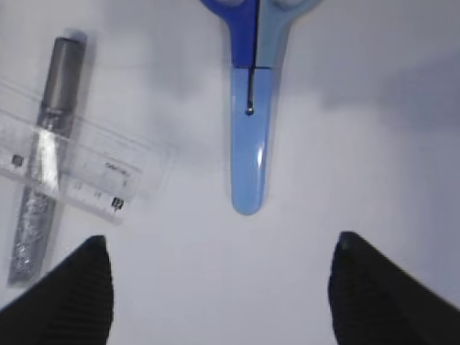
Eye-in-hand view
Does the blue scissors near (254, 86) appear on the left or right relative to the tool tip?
Right.
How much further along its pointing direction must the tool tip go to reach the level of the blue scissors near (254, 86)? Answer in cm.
8.8 cm.
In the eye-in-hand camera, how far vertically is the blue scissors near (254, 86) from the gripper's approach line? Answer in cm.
1.9 cm up.
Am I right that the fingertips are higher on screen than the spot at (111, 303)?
Yes.
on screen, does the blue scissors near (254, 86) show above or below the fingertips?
Above.
